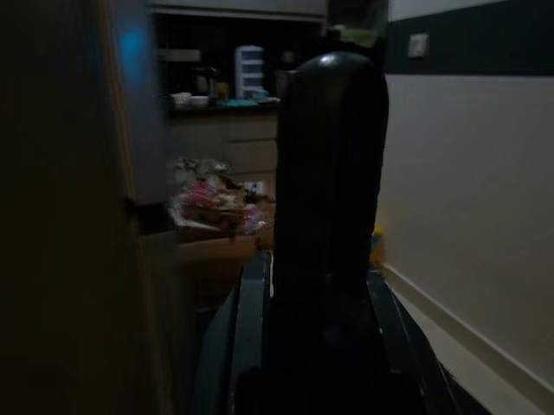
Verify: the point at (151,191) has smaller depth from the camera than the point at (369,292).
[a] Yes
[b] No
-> b
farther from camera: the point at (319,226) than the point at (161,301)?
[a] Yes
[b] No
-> b
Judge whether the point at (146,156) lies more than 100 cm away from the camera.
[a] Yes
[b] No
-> b
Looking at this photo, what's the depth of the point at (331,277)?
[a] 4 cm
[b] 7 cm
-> b
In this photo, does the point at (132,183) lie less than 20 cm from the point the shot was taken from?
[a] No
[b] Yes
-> a
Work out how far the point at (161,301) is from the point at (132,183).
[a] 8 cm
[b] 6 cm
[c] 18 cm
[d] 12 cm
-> c
